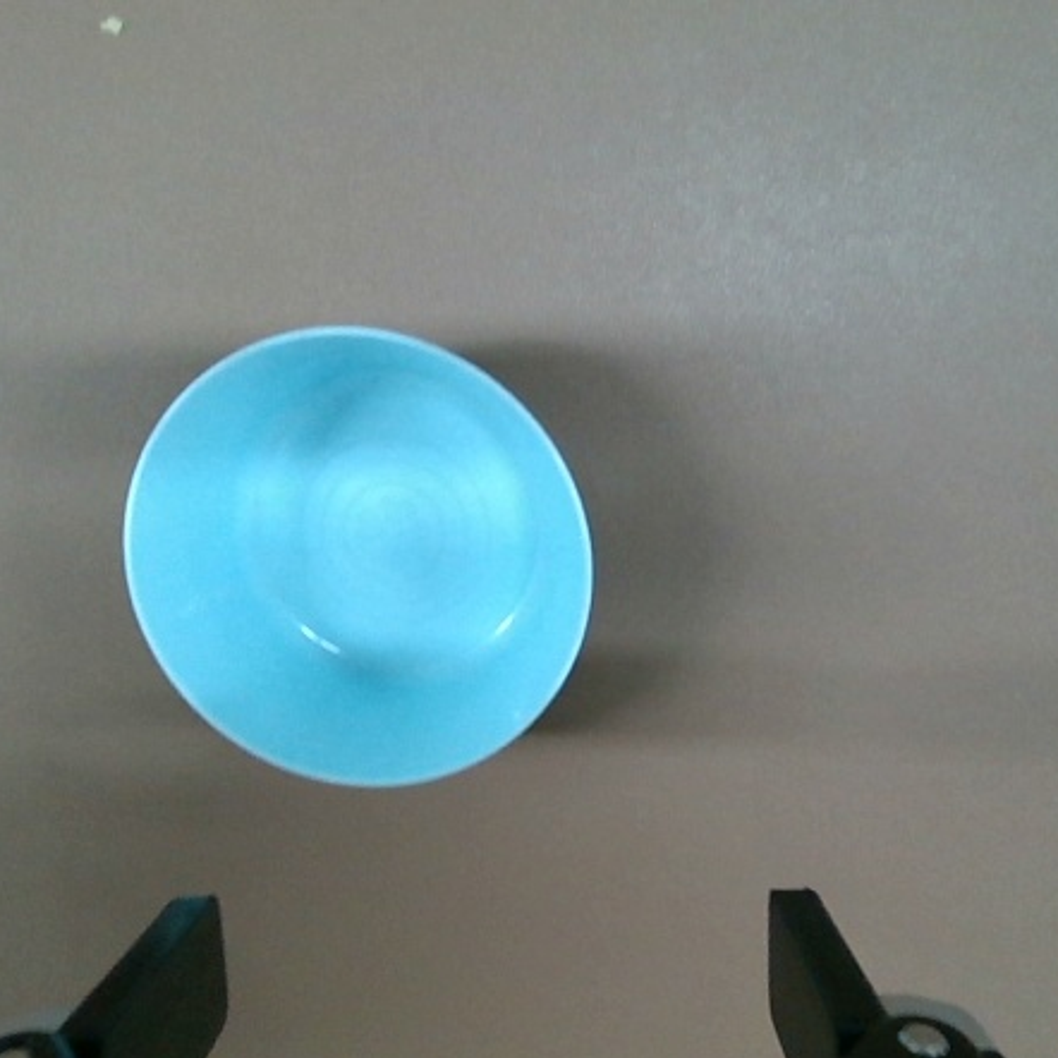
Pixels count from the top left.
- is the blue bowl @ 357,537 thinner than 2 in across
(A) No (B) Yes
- A
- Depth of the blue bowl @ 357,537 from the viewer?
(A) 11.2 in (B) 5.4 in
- A
